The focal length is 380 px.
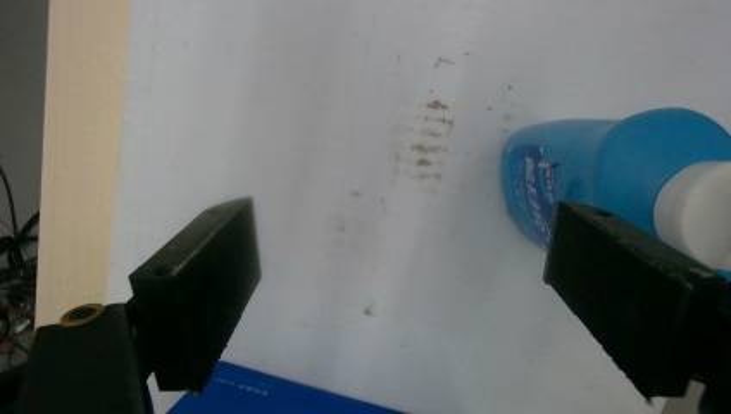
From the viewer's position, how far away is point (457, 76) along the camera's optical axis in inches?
11.29

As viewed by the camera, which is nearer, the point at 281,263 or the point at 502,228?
the point at 502,228

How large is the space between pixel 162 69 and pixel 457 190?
0.868ft

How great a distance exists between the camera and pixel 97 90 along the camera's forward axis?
33.5 cm

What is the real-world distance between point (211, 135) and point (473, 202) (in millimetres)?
225

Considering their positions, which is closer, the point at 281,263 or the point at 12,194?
the point at 281,263

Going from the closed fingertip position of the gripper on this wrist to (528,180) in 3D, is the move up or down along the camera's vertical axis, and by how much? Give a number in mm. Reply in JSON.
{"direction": "up", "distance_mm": 24}

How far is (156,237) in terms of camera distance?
1.102 feet

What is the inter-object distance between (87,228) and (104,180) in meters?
0.052

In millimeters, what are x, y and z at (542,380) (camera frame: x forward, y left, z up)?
(316, -150, -147)

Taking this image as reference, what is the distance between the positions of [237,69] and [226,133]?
53mm

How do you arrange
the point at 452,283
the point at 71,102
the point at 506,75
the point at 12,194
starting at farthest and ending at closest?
the point at 12,194 → the point at 71,102 → the point at 452,283 → the point at 506,75

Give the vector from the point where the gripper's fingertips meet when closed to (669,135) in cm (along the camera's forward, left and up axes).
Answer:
(1.5, -9.5, 3.2)

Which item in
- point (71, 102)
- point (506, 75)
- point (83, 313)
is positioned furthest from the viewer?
point (71, 102)

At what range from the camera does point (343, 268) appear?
0.321 metres

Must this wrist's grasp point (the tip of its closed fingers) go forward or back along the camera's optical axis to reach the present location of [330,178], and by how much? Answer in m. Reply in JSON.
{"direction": "forward", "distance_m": 0.197}

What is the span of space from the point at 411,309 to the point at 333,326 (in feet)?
0.230

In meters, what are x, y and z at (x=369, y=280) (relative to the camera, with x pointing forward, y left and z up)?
(0.320, -0.003, -0.062)

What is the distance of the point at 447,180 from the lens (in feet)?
0.983

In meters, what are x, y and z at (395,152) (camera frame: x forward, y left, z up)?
(0.301, -0.024, 0.044)

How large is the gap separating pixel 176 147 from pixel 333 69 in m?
0.151

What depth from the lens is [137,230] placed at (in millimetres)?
337

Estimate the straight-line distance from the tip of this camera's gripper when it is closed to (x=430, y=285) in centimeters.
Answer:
21.4

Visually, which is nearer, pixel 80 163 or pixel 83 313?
pixel 83 313

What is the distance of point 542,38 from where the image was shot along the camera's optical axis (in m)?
0.276

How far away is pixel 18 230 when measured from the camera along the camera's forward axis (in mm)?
1136

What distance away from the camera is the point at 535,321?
0.309 metres
